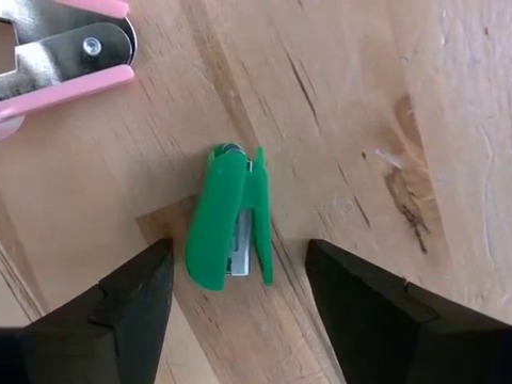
(1) From the wrist camera's view, if the gripper slides right, is it moving away from or toward the pink staple remover at (20, 53)?
1. away from
2. toward
Solution: 1
(2) Suppose the image is rotated so its left edge becomes the top edge. Would the pink staple remover at (20, 53) be below or above the small green stapler at (237, 222)?
1. above
2. below
Solution: 1
